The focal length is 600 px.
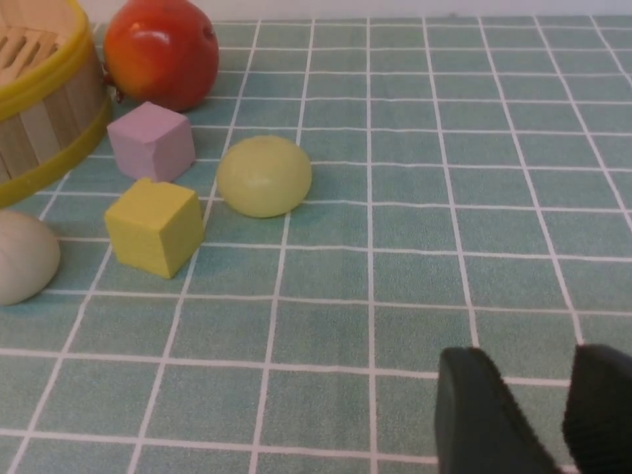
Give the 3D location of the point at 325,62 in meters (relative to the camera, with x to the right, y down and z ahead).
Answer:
(0.007, -0.140, 0.481)

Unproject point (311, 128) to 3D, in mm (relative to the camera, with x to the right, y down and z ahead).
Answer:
(-3, -75, 413)

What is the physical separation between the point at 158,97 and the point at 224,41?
13.5cm

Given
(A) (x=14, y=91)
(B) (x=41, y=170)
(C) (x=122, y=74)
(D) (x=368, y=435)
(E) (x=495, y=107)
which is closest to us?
(D) (x=368, y=435)

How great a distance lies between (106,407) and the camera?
257 millimetres

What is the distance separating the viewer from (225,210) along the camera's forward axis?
13.85 inches

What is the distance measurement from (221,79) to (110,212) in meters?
0.20

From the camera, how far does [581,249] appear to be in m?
0.33

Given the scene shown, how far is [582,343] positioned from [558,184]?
0.389ft

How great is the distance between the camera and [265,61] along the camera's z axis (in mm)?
482

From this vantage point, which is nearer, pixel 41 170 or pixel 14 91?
pixel 14 91

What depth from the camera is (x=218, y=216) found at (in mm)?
348

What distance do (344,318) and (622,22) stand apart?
1.321 ft

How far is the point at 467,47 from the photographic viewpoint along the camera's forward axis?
49.4 cm

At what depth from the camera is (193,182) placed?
0.37 meters

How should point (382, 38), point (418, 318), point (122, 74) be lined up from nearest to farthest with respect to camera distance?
point (418, 318)
point (122, 74)
point (382, 38)

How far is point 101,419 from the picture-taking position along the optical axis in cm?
25.3

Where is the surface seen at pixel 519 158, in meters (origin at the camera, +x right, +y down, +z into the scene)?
(0.128, -0.050, 0.385)

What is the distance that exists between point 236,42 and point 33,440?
365 mm

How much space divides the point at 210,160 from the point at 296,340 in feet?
0.51

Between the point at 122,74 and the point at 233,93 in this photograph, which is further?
the point at 233,93

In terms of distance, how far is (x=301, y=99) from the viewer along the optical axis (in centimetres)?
44.1

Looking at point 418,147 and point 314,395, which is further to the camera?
point 418,147
